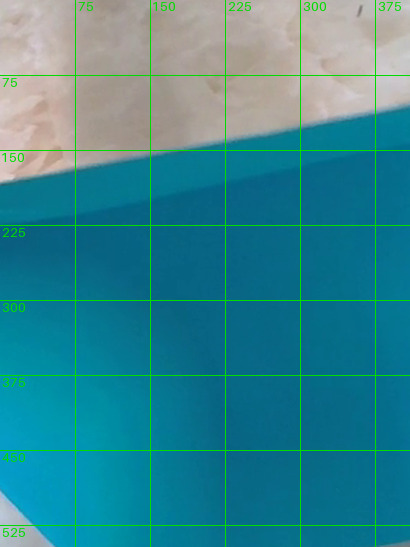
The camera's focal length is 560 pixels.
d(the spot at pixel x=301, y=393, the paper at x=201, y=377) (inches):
0.9
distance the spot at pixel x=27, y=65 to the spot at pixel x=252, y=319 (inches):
7.2
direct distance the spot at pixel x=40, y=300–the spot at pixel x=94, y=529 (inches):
2.3
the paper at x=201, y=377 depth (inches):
5.4
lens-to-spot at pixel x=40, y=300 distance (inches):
5.9
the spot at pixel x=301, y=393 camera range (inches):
5.2
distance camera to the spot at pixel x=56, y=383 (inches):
5.5
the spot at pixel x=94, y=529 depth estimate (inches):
4.9
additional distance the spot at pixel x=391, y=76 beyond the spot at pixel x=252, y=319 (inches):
2.2
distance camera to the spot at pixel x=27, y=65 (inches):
9.9
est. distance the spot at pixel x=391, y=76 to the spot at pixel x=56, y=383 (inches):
6.1
